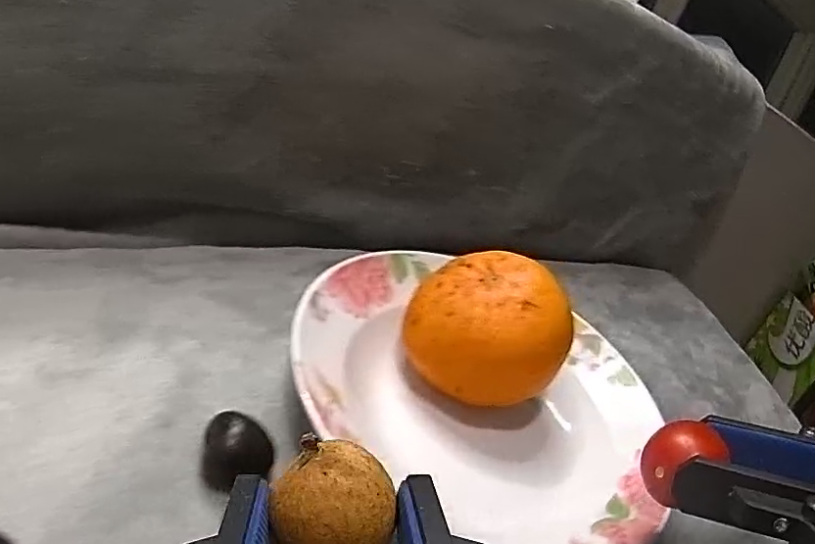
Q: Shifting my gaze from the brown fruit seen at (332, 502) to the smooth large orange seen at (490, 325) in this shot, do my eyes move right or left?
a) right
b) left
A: a) right
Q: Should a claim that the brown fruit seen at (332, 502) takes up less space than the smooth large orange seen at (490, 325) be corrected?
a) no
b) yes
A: a) no
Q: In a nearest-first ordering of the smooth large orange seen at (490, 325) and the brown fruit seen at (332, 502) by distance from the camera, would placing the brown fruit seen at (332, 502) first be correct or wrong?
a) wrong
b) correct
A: b) correct
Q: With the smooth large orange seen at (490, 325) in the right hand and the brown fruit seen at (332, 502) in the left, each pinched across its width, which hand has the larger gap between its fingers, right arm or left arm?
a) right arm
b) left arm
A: a) right arm
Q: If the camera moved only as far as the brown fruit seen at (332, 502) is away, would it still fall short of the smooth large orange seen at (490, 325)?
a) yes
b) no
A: a) yes
